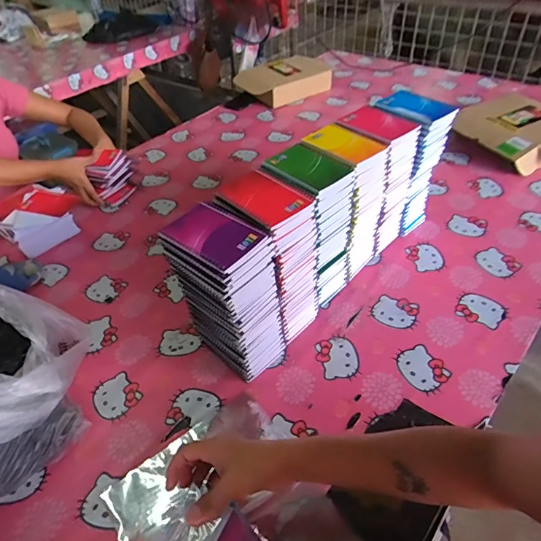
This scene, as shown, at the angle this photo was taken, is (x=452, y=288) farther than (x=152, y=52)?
No

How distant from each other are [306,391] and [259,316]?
0.525 feet

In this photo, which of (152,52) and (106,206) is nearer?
(106,206)

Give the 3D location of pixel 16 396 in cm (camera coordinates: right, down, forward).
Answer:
(-35.9, 17.8, 58.1)

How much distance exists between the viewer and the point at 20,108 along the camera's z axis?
1.25m

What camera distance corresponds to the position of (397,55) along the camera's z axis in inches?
73.20

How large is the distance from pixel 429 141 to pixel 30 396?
0.82 m

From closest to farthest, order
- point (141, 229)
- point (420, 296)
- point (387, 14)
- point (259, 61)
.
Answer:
point (420, 296)
point (141, 229)
point (387, 14)
point (259, 61)

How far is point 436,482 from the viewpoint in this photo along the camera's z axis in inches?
16.43

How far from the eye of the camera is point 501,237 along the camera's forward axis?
95.9 cm

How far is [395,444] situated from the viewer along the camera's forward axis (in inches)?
17.08

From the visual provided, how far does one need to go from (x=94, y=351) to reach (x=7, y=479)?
0.25 metres

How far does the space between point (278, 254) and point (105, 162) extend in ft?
2.40

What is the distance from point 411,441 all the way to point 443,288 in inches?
18.86

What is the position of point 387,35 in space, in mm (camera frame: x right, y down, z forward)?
(534, -1073, 1876)

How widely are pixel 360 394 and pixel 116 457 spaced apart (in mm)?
396

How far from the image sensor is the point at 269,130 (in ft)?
4.63

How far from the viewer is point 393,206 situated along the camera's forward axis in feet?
2.75

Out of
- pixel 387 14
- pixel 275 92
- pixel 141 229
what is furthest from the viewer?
pixel 387 14

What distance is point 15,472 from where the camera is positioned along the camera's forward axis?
59.2cm

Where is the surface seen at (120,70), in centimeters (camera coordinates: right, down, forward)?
(-80.8, -108.0, 221.9)

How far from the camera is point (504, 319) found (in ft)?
2.55

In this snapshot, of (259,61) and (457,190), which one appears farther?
(259,61)
